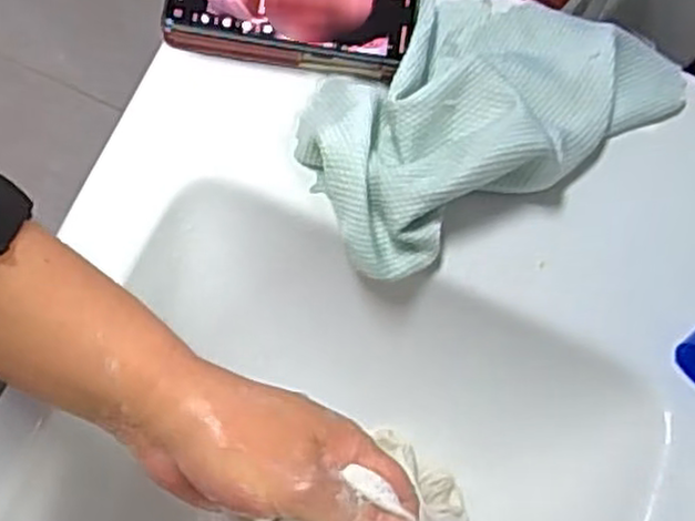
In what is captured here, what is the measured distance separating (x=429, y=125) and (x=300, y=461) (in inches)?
9.90

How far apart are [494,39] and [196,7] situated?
0.20 m

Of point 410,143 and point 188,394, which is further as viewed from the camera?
point 410,143

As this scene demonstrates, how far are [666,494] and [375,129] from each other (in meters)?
0.29

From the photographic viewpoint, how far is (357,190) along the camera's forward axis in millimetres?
495

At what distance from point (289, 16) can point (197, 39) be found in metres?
0.06

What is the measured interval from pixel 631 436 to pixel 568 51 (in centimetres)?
24.8

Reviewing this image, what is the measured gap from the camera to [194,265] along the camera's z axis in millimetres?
530

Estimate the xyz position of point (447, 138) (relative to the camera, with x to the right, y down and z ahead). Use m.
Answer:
(0.056, -0.071, 0.497)

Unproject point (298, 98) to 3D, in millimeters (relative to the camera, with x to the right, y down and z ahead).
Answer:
(-34, -104, 529)

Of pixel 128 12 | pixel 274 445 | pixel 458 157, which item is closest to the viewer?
pixel 274 445

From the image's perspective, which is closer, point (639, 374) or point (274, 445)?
point (274, 445)

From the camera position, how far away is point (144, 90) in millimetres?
509

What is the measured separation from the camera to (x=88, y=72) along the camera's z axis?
4.681ft

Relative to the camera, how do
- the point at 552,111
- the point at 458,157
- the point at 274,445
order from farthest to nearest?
the point at 552,111
the point at 458,157
the point at 274,445

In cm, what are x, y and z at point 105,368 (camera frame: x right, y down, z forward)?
(-9.7, 4.3, 30.7)

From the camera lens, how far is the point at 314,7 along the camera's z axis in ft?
1.71

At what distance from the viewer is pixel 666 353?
52.5cm

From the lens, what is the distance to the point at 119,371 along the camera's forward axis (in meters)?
0.31

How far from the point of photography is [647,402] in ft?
1.72

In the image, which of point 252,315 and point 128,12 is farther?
point 128,12

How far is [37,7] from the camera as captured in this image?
56.74 inches
